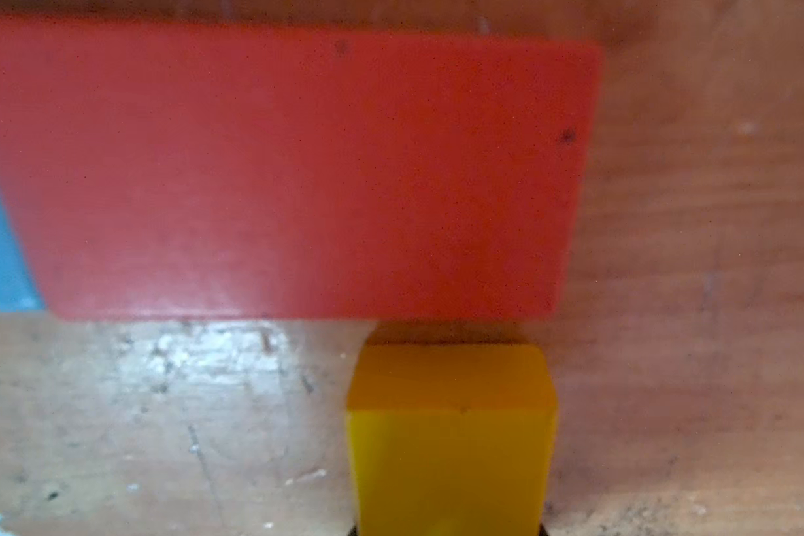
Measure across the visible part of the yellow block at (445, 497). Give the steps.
Physical span ≈ 2.9 cm
Opposite edges: (357, 498), (543, 496)
Span in the image = √((543 − 357)² + (498 − 496)²) = 186 px
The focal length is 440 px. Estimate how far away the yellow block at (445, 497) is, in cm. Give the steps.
Distance = focal length × physical span / span in the image = 440 × 2.9 / 186 = 6.9 cm
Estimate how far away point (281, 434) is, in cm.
8.2
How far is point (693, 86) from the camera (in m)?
0.060
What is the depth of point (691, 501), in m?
0.099
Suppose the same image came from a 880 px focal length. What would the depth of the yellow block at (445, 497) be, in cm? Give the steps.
Distance = focal length × physical span / span in the image = 880 × 2.9 / 186 = 13.7 cm
